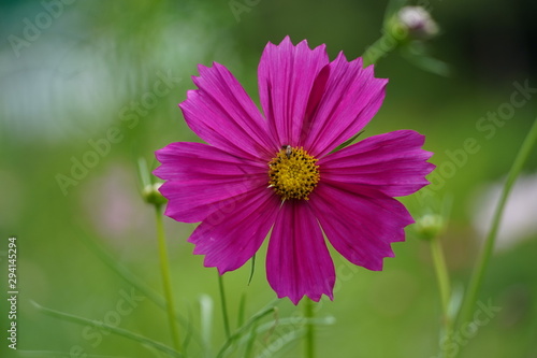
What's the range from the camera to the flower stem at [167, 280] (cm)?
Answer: Roughly 28.2 cm
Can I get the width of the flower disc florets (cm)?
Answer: Roughly 1.4 cm
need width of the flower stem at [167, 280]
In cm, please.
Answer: Roughly 0.2 cm
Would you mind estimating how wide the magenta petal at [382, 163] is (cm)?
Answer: Roughly 1.6 cm
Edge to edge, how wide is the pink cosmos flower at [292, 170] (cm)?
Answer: Roughly 7.4 cm
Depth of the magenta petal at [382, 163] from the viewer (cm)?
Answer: Roughly 27.7 cm
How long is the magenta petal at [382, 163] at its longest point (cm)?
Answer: Roughly 3.0 cm
